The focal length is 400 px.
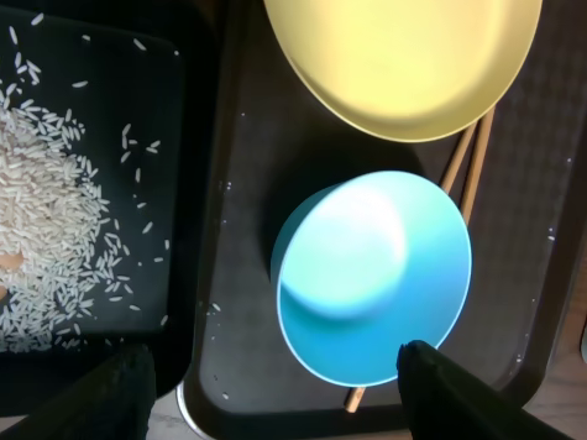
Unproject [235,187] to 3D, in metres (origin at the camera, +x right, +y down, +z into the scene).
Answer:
(-0.033, -0.018, 0.226)

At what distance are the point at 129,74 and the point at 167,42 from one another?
25 mm

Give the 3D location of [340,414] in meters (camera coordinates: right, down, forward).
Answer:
(0.032, 0.136, 0.280)

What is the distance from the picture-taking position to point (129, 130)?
0.200 m

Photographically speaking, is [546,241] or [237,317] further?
[546,241]

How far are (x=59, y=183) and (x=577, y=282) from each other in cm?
40.4

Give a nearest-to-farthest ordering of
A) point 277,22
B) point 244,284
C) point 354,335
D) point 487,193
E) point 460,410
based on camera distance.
point 460,410, point 277,22, point 244,284, point 354,335, point 487,193

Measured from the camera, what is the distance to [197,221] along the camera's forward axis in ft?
0.661

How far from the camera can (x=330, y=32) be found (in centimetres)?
22.9

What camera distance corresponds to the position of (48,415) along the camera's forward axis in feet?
0.198

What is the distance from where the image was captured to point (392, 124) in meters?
0.249

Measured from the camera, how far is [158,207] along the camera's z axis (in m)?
0.212

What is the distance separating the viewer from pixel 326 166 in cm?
24.5

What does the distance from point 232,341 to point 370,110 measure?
16.3 cm

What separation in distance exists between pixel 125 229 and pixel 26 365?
0.085 m

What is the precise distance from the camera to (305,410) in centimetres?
27.2

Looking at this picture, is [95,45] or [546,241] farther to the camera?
[546,241]

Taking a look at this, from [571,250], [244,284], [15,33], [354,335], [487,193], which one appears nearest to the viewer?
[15,33]

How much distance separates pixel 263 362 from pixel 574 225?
0.266m

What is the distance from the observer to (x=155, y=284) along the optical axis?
0.717 ft

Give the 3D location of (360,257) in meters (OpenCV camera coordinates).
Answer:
(0.043, 0.024, 0.261)

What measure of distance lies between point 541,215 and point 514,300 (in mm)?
70

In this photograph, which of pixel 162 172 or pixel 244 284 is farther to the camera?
pixel 244 284
